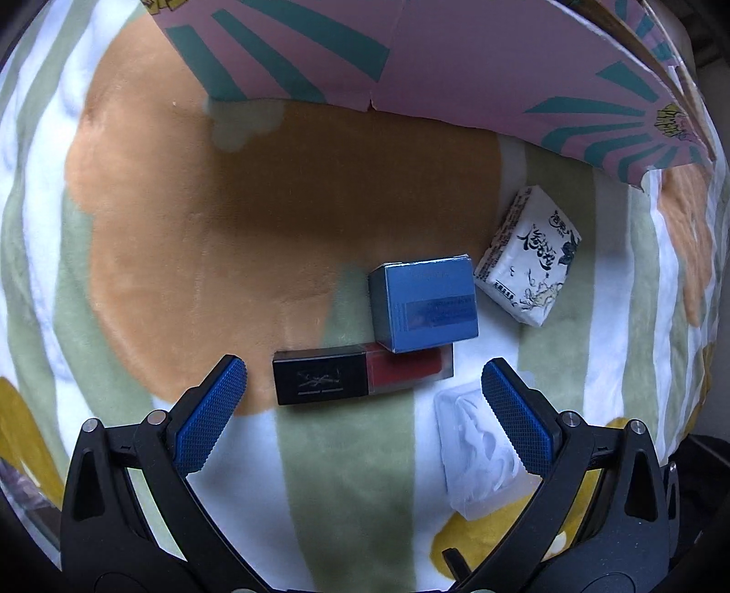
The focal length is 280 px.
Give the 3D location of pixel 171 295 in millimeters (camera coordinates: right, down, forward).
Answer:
(-89, 0, 108)

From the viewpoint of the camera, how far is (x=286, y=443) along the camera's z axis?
12.1 centimetres

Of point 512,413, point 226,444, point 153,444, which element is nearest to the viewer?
point 153,444

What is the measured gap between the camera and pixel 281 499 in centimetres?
12.0

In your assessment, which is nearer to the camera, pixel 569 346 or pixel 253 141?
pixel 253 141

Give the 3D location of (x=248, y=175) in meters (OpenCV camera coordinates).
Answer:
(-0.051, -0.053, 0.109)

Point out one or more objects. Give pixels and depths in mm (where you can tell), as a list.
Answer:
- clear plastic case [475,461]
- blue box [426,302]: 103 mm
- white tissue pack [527,258]: 122 mm

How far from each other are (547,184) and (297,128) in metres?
0.156

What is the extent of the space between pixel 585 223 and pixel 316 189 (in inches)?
7.47

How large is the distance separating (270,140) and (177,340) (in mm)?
103

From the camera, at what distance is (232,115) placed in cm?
10.4

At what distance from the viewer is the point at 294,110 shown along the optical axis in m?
0.111

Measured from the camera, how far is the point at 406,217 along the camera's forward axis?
0.414ft

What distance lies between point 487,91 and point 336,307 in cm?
12.2

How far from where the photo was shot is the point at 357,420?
0.419ft

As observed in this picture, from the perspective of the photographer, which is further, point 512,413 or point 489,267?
point 489,267

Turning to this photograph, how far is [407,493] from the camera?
0.452 feet

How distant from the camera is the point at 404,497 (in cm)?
13.8
